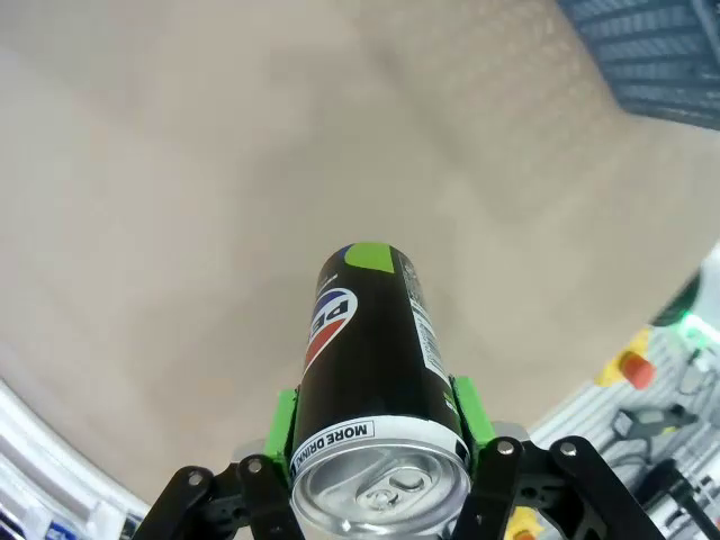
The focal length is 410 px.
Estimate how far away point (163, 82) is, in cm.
21.4
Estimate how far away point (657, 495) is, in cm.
58.9
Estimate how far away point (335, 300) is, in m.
0.17
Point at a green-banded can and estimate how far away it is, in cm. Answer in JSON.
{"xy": [378, 458], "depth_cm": 10.3}
